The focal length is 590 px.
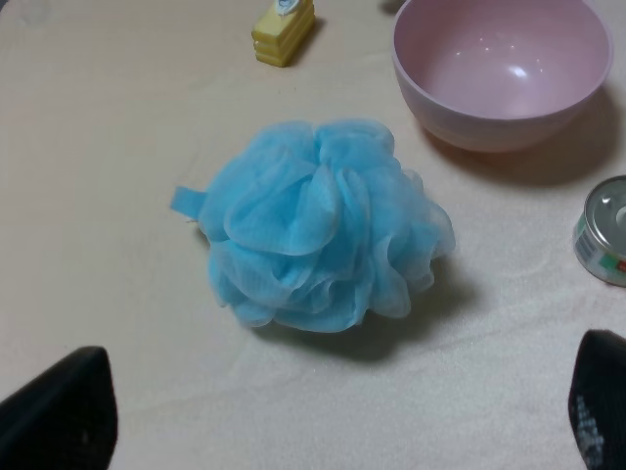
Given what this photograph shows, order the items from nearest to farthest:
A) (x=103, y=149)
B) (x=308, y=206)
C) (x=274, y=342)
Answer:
1. (x=308, y=206)
2. (x=274, y=342)
3. (x=103, y=149)

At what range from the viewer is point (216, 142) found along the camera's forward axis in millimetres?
424

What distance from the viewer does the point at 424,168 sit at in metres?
0.395

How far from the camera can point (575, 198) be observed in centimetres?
37.2

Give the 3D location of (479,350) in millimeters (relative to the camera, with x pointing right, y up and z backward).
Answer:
(91, -64, -326)

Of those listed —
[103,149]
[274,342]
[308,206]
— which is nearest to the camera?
[308,206]

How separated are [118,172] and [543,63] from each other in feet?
0.989

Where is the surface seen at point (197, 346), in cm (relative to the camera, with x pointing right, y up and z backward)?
(-6.6, -6.5, -34.3)

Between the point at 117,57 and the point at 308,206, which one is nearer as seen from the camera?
the point at 308,206

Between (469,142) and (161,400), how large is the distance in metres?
0.230

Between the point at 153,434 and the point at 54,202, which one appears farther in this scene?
the point at 54,202

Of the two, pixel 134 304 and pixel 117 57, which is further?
pixel 117 57

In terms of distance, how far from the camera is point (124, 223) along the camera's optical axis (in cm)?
39.3

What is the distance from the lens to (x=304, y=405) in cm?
31.9

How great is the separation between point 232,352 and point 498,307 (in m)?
0.153

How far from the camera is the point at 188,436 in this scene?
0.316 m

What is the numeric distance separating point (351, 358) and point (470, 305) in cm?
7.5

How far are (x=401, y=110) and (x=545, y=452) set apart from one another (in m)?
0.239

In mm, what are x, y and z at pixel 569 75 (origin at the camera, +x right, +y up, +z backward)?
(165, 101, -386)

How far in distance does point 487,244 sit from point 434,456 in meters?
0.129

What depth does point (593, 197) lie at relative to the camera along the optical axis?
328mm

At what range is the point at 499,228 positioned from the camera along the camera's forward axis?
1.200 feet

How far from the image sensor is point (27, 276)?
378mm
